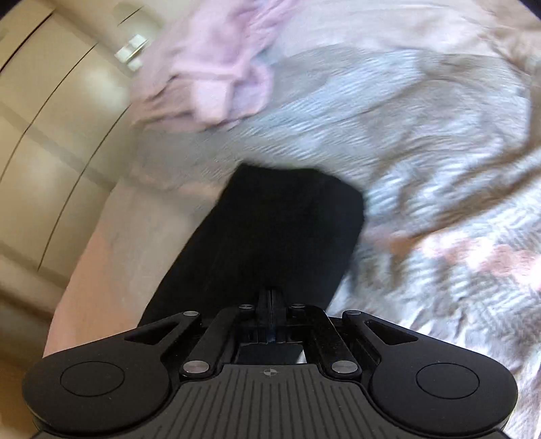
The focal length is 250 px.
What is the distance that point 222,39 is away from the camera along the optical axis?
36.8 cm

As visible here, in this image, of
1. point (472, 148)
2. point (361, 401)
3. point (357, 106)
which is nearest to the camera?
point (361, 401)

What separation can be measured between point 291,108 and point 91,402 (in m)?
0.39

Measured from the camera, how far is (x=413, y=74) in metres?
0.23

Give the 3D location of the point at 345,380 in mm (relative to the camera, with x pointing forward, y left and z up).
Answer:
(54, -20, -37)

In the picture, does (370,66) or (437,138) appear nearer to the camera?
(437,138)

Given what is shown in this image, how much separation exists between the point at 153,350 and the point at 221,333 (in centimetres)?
2.3

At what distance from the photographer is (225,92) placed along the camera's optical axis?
15.76 inches

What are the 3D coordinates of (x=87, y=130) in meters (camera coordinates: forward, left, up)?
(1.258, 1.201, 0.707)

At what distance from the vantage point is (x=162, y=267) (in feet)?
1.35

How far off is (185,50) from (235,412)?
56.3cm

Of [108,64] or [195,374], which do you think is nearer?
[195,374]

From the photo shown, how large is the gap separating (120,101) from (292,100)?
1604mm

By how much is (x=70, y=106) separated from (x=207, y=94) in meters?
1.48

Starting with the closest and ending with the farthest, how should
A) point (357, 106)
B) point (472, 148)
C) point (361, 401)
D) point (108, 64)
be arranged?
point (361, 401)
point (472, 148)
point (357, 106)
point (108, 64)

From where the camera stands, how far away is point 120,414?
3.7 cm

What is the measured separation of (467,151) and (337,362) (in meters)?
0.23

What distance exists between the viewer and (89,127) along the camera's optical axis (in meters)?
1.26

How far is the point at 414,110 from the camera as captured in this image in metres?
0.22

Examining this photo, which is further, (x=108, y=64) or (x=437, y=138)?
(x=108, y=64)

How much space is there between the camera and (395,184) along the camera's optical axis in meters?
0.21

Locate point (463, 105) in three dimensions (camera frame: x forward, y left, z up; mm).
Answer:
(183, -217, 144)

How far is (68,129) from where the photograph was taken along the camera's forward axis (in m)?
1.16
